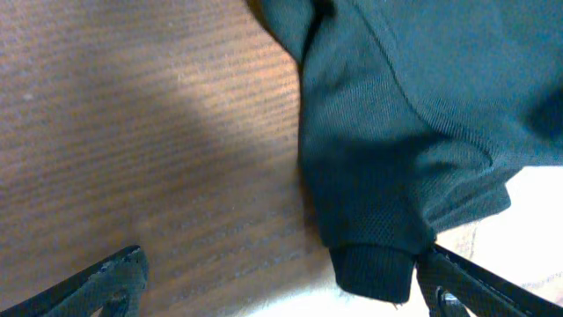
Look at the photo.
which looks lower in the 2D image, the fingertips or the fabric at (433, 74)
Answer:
the fingertips
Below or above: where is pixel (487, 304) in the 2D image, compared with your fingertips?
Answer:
below
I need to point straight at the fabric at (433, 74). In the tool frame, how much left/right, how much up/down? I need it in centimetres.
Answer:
right: 7.2, up: 4.9
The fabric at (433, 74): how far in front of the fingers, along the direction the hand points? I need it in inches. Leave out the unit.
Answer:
2.7
